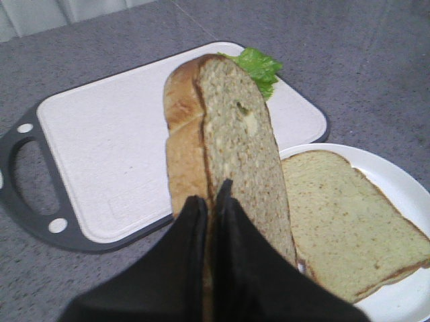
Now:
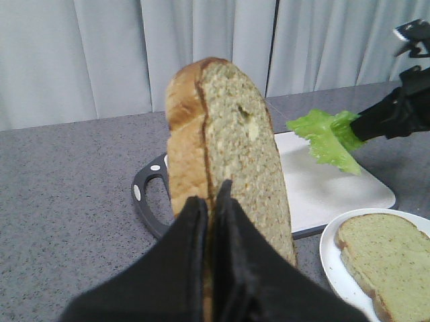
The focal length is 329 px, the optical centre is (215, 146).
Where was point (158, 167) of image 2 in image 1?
[30, 126]
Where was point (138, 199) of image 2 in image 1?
[1, 187]
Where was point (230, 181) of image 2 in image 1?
moved
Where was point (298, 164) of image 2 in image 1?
hidden
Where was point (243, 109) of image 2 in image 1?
moved
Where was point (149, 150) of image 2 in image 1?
[17, 100]
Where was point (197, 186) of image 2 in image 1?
moved
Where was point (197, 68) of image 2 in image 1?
moved
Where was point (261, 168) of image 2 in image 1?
moved
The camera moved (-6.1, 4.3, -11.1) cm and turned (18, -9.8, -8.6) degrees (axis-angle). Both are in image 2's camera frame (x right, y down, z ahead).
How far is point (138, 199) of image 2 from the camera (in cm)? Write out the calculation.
Same point in image 1: (1, 187)
Lens distortion: small
Corrected for the turn = (1, 187) rotated by (-18, 9.8, 8.6) degrees = (51, 261)
Shift in x = 51 − 138 = -87 px
Pixels from centre = 51 − 215 = -164 px
Depth = (focal length × move right − pixels from centre × move ahead) / shift = (329 × (-6.1) − (-164) × (-11.1)) / (-87) = (-2006.9 − 1820.4) / (-87) = -3827.3 / (-87) = 44.0 cm
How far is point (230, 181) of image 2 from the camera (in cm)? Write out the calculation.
Same point in image 1: it moved, so can't triangulate
Depth ≈ 13.7 cm
